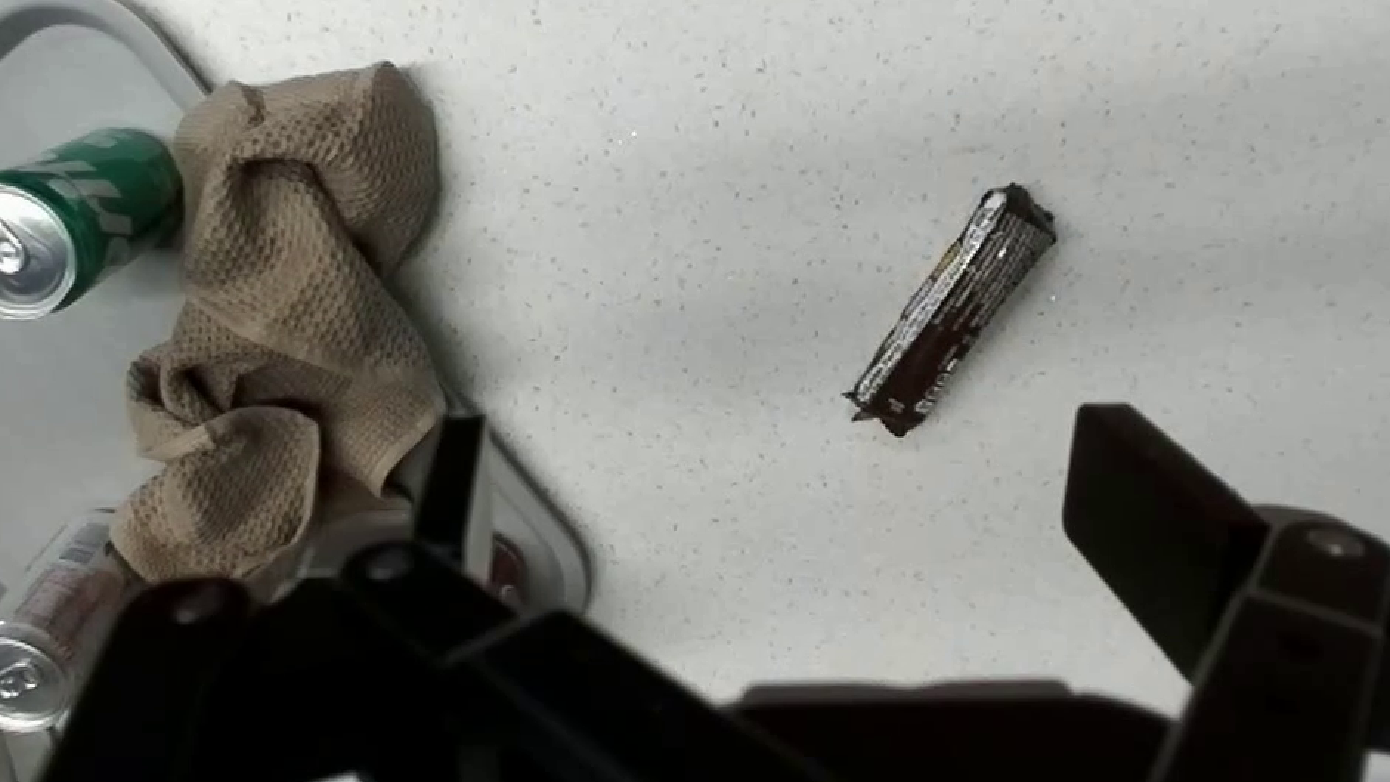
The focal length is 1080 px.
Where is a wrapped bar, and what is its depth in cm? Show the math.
Pixel: (953, 312)
Opposite edges: (871, 418), (1033, 200)
Size in pixels = √((1033 − 871)² + (418 − 200)²) = 272 px
Actual size ≈ 12.2 cm
Depth = focal length × actual size / size in pixels = 1080 × 12.2 / 272 = 48.4 cm
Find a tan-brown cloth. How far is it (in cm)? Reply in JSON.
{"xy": [293, 268], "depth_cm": 45.2}
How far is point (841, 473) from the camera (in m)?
0.546
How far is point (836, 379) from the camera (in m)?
0.526
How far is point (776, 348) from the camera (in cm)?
52.1
